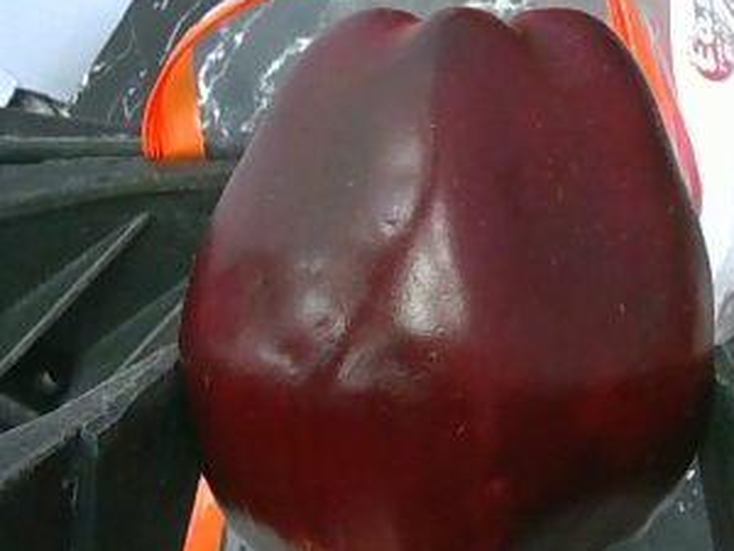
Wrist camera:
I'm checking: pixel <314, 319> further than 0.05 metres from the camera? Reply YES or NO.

YES.

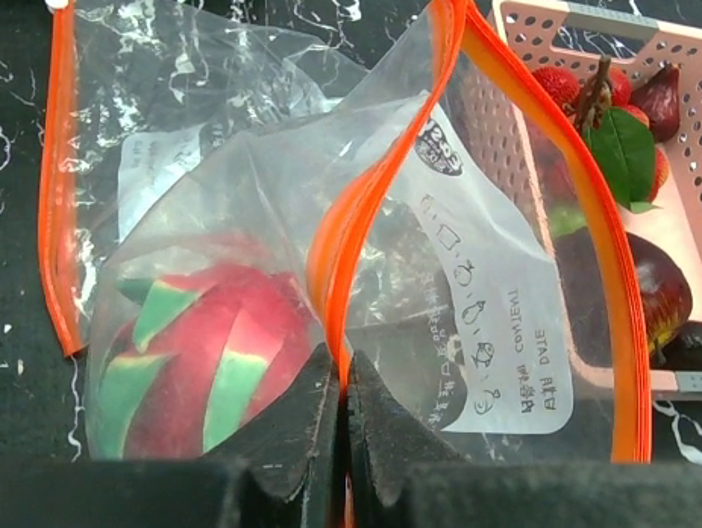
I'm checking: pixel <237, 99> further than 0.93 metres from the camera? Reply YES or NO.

NO.

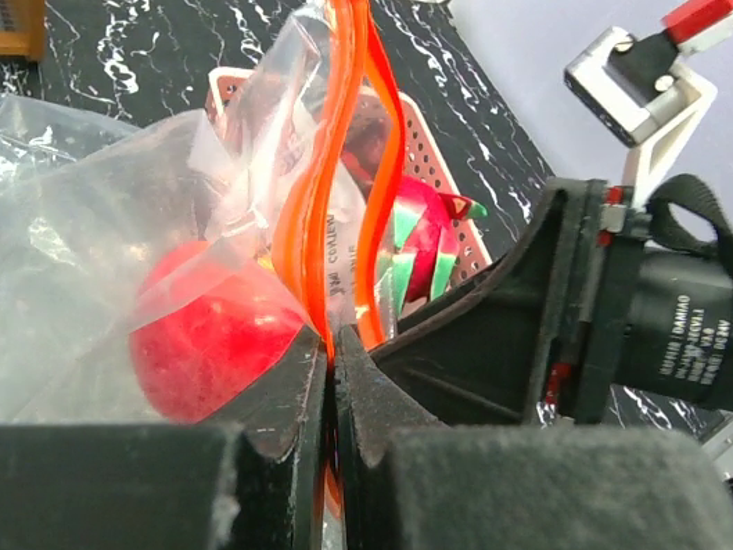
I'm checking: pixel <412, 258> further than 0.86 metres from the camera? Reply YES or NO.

NO.

